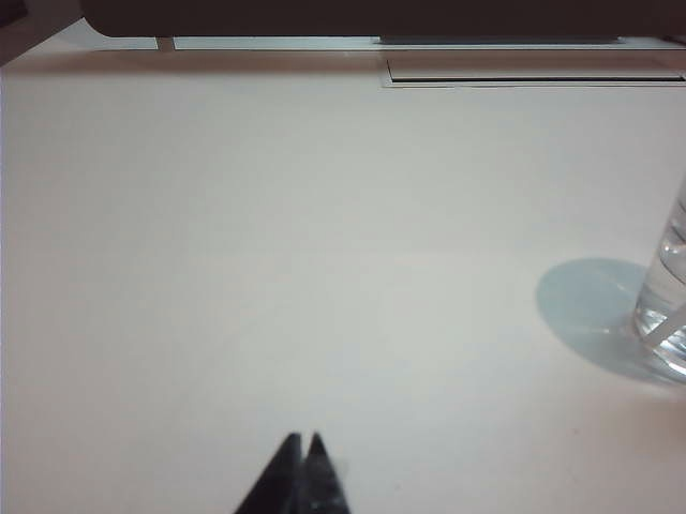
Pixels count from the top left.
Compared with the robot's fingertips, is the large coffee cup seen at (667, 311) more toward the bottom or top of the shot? top
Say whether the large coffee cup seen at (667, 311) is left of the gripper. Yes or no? no
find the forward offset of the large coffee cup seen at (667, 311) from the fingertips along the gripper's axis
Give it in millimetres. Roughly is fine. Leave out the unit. 144
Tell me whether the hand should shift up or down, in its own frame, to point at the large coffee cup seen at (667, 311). down
